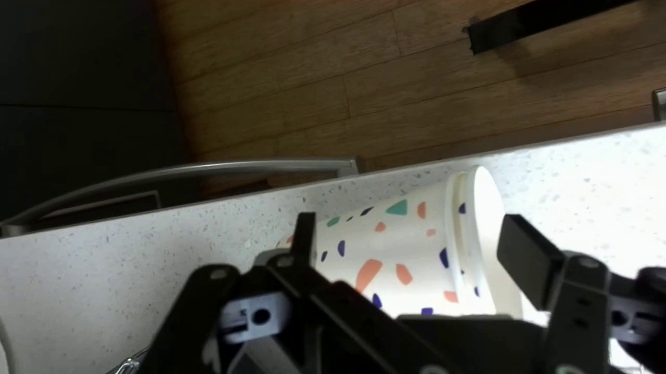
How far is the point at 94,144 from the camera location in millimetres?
1084

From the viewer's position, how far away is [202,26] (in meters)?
1.360

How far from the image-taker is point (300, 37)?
1236 millimetres

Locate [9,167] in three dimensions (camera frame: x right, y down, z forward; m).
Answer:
(-0.739, -0.048, 0.865)

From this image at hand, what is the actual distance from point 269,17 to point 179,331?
1332 millimetres

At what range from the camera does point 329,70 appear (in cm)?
121.7

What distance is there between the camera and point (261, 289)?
113 millimetres

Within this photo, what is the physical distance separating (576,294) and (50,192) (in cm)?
114.5

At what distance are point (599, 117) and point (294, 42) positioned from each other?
90.1 centimetres

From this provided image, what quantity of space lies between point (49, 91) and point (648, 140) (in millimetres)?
1201

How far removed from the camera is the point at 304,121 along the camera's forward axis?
1.274 metres

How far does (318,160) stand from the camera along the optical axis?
0.350m

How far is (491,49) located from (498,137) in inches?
9.49

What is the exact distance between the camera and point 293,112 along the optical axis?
1284mm

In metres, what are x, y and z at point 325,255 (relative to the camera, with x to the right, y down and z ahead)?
(-0.005, 0.034, 0.192)

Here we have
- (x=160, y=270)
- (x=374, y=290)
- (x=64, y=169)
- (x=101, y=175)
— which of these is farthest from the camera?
(x=101, y=175)

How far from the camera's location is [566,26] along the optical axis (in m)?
0.970

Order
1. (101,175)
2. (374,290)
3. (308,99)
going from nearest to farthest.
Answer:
(374,290) < (101,175) < (308,99)

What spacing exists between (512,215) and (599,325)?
7.2cm

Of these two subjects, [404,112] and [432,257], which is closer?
[432,257]

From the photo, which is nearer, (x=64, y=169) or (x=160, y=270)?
(x=160, y=270)

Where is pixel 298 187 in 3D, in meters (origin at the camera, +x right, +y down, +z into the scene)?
(-0.026, -0.001, 0.267)

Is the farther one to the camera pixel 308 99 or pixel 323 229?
pixel 308 99
